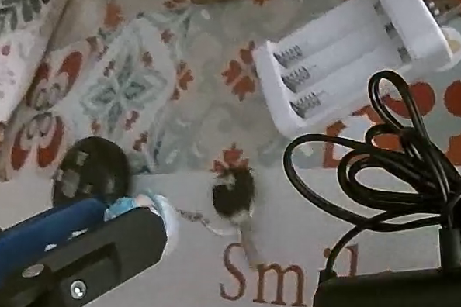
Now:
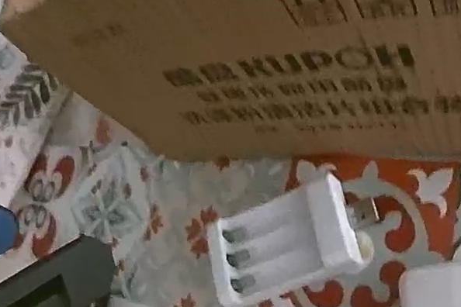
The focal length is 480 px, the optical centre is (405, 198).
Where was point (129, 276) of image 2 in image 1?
[154, 147]
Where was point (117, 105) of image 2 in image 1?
out of view
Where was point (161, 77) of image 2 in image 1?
out of view
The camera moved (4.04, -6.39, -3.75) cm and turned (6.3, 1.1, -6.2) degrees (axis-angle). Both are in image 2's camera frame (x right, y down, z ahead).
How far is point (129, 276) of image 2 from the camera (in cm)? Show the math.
Same point in image 1: (154, 147)
Lens distortion: too large to triangulate
Depth ≈ 25.6 cm
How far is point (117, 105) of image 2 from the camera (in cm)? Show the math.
Same point in image 1: out of view, so can't triangulate
Depth ≈ 19.9 cm
